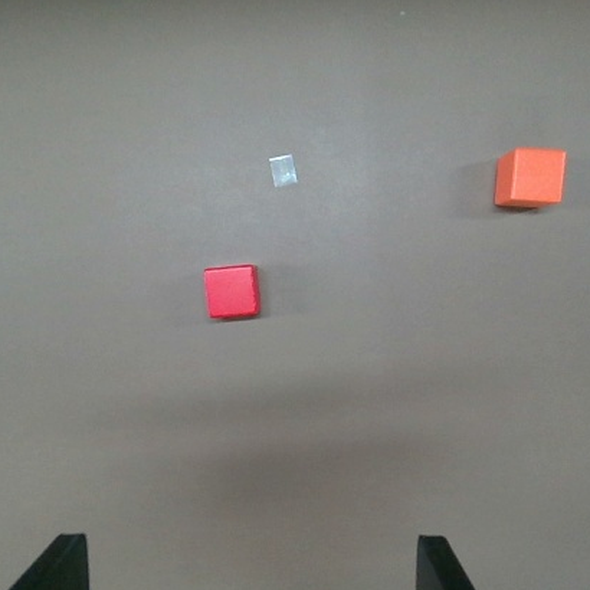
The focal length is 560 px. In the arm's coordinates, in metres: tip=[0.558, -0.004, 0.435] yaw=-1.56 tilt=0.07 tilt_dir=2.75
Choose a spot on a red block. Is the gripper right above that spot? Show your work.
Red block: at (232, 287)
Where the gripper would land: (290, 333)
Gap right in the picture ≈ -0.055 m
Gap up in the picture ≈ 0.054 m
Picture right, in the arm's axes = (cos(yaw), sin(yaw)) = (cos(-1.56), sin(-1.56)) = (0.011, -1.000)
Picture up, in the arm's axes = (-sin(yaw), cos(yaw)) = (1.000, 0.011)
Move = gap right × picture right + gap up × picture up = -0.055 × (0.011, -1.000) + 0.054 × (1.000, 0.011) = (0.053, 0.056) m
Goal = tip + move = (0.558, -0.004) + (0.053, 0.056) = (0.611, 0.052) m
Distance to move = √(0.053² + 0.056²) = 0.077 m
Lined up (within 0.02 m)? 0.077 ≥ 0.02, so no
